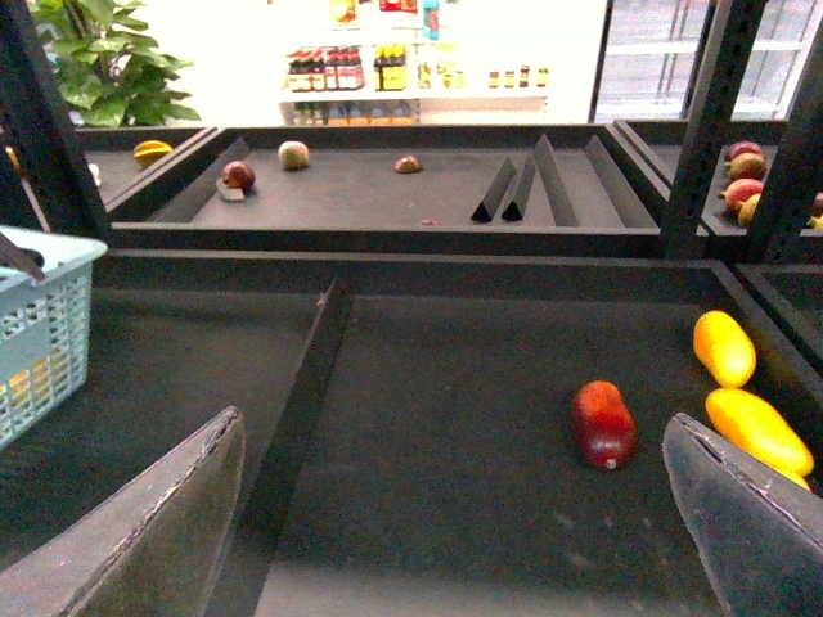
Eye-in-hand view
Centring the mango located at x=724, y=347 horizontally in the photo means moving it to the left.
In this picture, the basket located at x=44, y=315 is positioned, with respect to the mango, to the left.
